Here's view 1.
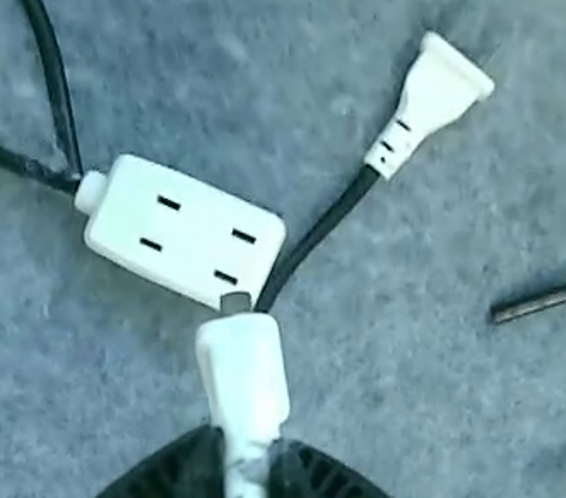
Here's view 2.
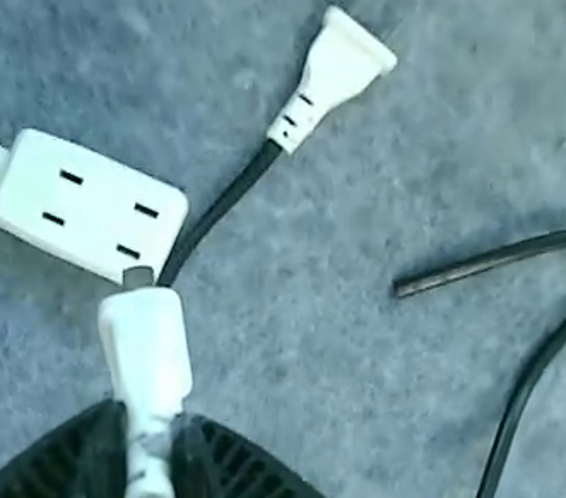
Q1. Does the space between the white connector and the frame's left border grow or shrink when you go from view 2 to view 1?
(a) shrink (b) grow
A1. b

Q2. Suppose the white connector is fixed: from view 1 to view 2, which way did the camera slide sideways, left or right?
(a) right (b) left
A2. a

